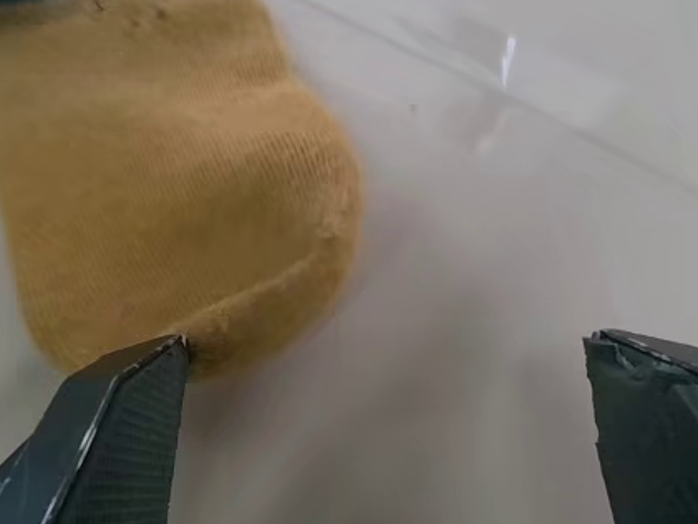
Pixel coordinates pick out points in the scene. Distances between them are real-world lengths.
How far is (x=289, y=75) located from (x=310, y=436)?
0.10m

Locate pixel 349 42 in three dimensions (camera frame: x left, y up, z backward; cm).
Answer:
(0.0, 6.7, -20.1)

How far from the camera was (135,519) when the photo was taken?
7.3cm

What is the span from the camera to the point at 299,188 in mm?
121

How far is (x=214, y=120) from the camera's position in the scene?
0.14 metres

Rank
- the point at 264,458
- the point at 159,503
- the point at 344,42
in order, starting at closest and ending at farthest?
the point at 159,503
the point at 264,458
the point at 344,42

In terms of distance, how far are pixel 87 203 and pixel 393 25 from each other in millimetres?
121

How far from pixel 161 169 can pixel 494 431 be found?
81 mm

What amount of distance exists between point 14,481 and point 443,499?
70 mm

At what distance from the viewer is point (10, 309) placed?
122 mm

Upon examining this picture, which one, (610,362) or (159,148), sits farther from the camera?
(159,148)

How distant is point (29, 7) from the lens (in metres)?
0.17

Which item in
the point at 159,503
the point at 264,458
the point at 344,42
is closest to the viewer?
the point at 159,503

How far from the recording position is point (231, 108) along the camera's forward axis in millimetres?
147

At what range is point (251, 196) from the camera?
121mm

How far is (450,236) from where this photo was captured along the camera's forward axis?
15.0 cm

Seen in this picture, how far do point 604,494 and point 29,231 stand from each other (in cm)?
11.5

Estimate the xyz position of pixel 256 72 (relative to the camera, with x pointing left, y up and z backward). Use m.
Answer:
(0.023, 0.047, -0.164)

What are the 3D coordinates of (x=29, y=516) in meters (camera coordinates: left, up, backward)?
(0.029, -0.023, -0.057)

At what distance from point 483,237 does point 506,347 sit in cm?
3.1

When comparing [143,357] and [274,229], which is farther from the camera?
[274,229]

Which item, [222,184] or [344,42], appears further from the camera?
[344,42]

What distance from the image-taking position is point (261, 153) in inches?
4.93
